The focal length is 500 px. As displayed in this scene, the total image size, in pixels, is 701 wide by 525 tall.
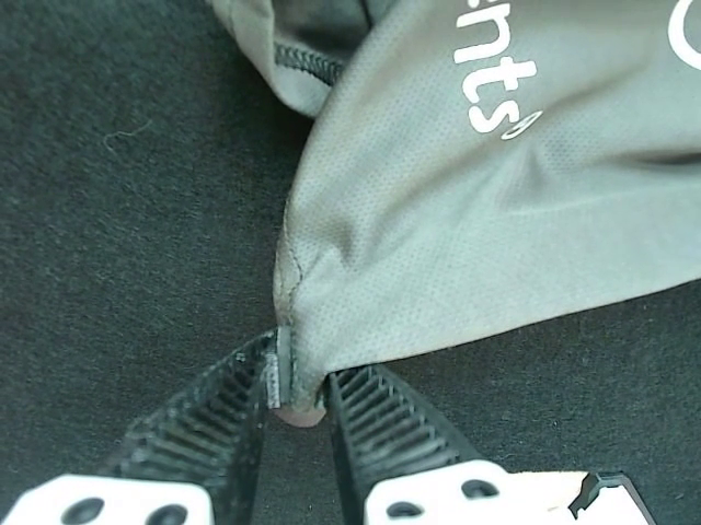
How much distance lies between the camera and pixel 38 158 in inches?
6.58

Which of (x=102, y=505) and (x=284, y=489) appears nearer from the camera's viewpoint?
(x=102, y=505)

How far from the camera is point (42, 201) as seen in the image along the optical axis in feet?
0.566

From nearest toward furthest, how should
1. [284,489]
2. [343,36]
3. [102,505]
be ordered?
[102,505] → [343,36] → [284,489]

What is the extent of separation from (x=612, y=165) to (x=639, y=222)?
0.82 inches

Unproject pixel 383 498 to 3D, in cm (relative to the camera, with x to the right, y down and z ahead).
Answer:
(0.7, 3.6, 7.5)

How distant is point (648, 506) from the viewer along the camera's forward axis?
0.777 feet

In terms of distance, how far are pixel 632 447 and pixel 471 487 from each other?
0.621ft

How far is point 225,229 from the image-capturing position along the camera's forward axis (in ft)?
0.582

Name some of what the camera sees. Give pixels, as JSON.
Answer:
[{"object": "grey shirt", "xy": [493, 219]}]

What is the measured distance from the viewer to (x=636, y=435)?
22.0 centimetres

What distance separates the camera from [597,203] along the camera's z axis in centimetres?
16.3

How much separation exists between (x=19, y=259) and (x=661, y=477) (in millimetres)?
287

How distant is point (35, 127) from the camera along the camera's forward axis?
163 millimetres

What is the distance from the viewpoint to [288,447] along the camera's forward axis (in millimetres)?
217

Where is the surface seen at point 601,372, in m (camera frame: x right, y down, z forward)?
(0.109, 0.049, 0.207)

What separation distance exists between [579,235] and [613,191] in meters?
0.020
